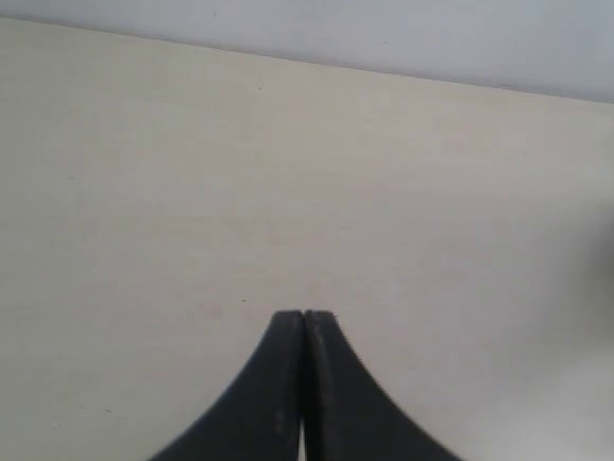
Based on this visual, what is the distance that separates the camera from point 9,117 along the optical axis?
20.79 inches

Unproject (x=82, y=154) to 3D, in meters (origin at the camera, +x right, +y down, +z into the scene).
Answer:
(-0.228, -0.077, 0.530)

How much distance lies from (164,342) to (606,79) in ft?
2.783

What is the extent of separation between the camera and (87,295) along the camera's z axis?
449 millimetres

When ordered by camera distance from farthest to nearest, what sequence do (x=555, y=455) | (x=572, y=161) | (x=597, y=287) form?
(x=572, y=161), (x=597, y=287), (x=555, y=455)

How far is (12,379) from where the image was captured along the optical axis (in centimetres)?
39.5

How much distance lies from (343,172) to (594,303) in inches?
13.04

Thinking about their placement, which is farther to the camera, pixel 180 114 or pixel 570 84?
pixel 570 84

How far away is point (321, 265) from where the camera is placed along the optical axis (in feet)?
1.778

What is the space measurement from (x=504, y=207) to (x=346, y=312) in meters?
0.293

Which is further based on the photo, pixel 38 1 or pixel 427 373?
pixel 38 1

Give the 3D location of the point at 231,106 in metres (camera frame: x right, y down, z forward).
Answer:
(-0.094, -0.153, 0.639)

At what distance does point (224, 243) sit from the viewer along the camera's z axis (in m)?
0.523

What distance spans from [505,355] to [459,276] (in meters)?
0.093

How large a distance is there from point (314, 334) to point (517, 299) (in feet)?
1.788

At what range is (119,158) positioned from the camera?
542 millimetres

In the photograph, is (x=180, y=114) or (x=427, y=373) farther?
(x=180, y=114)

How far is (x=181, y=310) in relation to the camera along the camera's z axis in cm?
46.8

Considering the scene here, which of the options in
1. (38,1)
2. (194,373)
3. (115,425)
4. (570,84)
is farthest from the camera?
(570,84)

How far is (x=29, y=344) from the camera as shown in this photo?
413 millimetres

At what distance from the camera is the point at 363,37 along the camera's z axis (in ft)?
2.365

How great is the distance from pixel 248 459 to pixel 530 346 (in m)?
0.558

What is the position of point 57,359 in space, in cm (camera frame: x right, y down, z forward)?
(-19.4, 10.0, 41.4)
